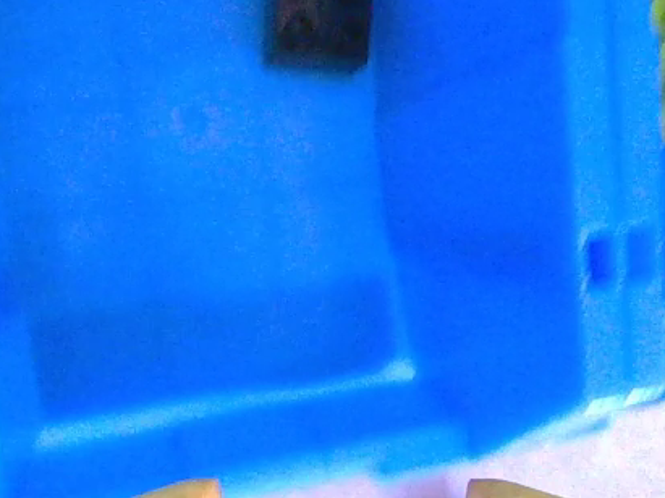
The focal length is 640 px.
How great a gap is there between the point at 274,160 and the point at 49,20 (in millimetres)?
83

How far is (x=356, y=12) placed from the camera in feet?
0.683

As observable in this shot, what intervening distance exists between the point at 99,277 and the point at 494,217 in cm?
12.8

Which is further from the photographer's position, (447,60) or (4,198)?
(4,198)

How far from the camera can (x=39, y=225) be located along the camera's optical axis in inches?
8.04

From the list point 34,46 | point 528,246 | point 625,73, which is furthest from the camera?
point 34,46

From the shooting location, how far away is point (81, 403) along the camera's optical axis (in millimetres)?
211

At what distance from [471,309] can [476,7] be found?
0.081 m

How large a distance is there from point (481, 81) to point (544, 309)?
59 mm

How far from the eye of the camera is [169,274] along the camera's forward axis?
0.215 m

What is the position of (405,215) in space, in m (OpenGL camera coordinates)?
(0.025, 0.011, -0.217)

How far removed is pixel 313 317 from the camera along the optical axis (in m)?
0.229

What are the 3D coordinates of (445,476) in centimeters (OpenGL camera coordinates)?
(4.5, -9.1, -25.1)

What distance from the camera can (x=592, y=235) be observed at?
0.132 meters

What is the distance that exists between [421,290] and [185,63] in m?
0.109

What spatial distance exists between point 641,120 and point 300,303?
0.428 feet

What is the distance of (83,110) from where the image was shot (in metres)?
0.206

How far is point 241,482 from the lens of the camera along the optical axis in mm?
175

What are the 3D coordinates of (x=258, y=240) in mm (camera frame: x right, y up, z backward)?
(-26, 3, -222)

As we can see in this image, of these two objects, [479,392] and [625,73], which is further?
[479,392]

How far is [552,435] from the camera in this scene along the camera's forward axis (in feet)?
0.505

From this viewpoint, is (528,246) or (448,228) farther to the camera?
(448,228)

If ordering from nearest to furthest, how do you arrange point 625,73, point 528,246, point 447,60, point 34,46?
point 625,73 → point 528,246 → point 447,60 → point 34,46
